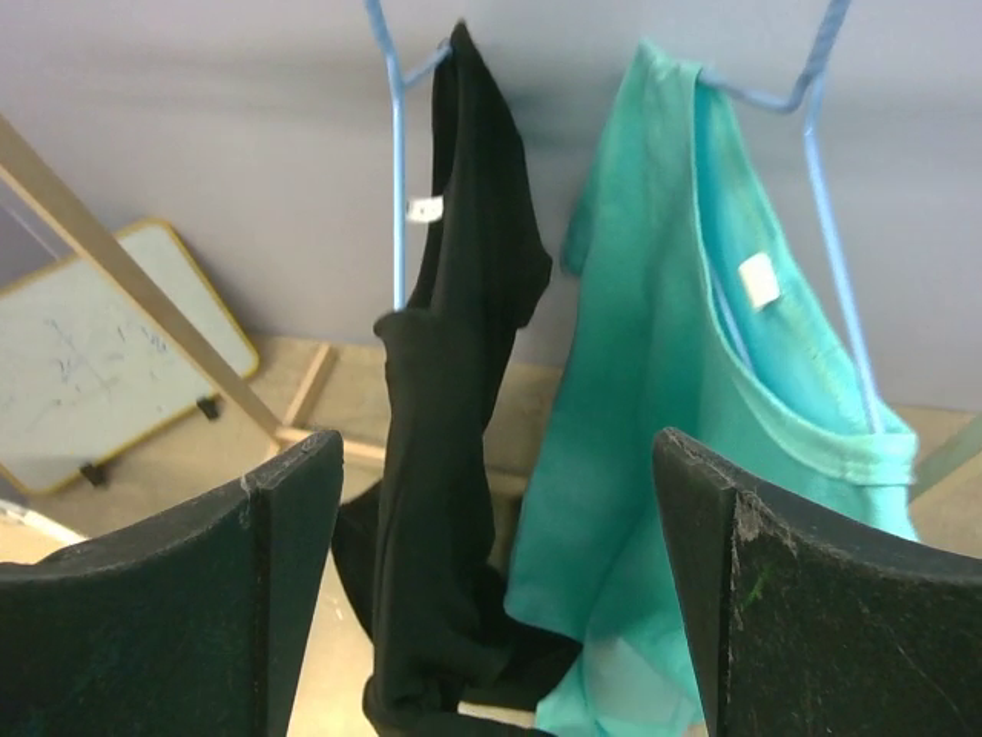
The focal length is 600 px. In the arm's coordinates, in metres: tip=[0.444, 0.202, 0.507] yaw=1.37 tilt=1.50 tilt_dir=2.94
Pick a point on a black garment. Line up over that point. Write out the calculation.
Black garment: at (421, 528)
Where the gripper would land: (560, 694)
Gap right in the picture ≈ -0.043 m
Gap up in the picture ≈ 0.016 m
Picture right, in the arm's axes = (cos(yaw), sin(yaw)) = (cos(1.37), sin(1.37)) = (0.199, 0.980)
Picture up, in the arm's axes = (-sin(yaw), cos(yaw)) = (-0.980, 0.199)
Move = gap right × picture right + gap up × picture up = -0.043 × (0.199, 0.980) + 0.016 × (-0.980, 0.199) = (-0.024, -0.039) m
Target = tip + move = (0.444, 0.202) + (-0.024, -0.039) = (0.420, 0.163) m
Length of the move = √((-0.024)² + (-0.039)²) = 0.046 m
Lined up before the move (within 0.02 m)? 0.046 ≥ 0.02, so no
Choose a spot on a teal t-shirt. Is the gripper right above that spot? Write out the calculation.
Teal t-shirt: at (672, 211)
Where the gripper would land: (560, 694)
Gap right in the picture ≈ 0.087 m
Gap up in the picture ≈ 0.194 m
Picture right, in the arm's axes = (cos(yaw), sin(yaw)) = (cos(1.37), sin(1.37)) = (0.199, 0.980)
Picture up, in the arm's axes = (-sin(yaw), cos(yaw)) = (-0.980, 0.199)
Move = gap right × picture right + gap up × picture up = 0.087 × (0.199, 0.980) + 0.194 × (-0.980, 0.199) = (-0.173, 0.124) m
Target = tip + move = (0.444, 0.202) + (-0.173, 0.124) = (0.271, 0.326) m
Length of the move = √((-0.173)² + 0.124²) = 0.213 m
Lined up (within 0.02 m)? 0.213 ≥ 0.02, so no
